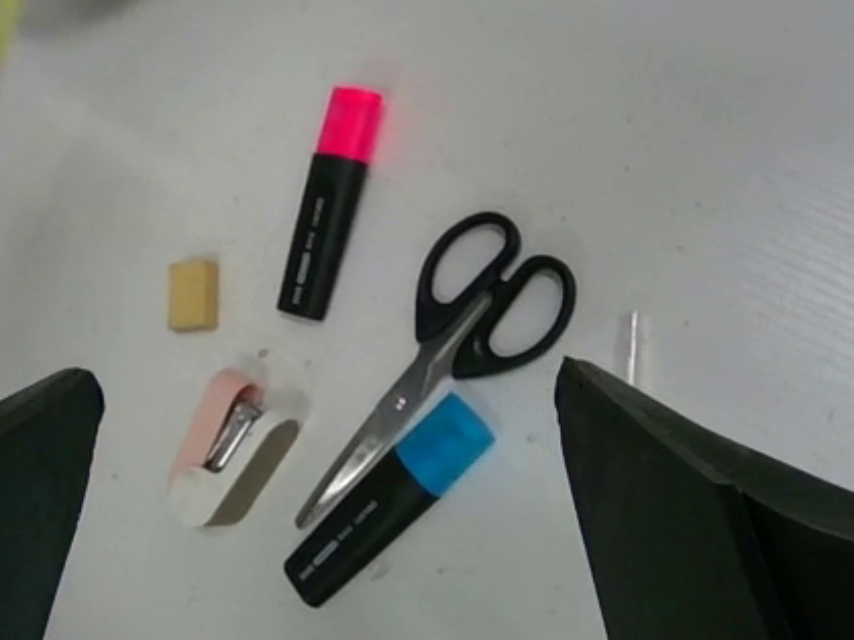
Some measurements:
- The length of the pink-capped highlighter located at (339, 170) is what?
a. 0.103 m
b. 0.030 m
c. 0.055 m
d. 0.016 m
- a
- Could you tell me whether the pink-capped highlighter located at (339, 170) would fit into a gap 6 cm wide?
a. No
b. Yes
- b
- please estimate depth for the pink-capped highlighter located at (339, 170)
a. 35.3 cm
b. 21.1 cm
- a
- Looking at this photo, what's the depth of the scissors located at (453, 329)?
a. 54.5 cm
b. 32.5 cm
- b
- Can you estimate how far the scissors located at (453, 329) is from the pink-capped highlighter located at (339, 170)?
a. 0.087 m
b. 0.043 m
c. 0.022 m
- a
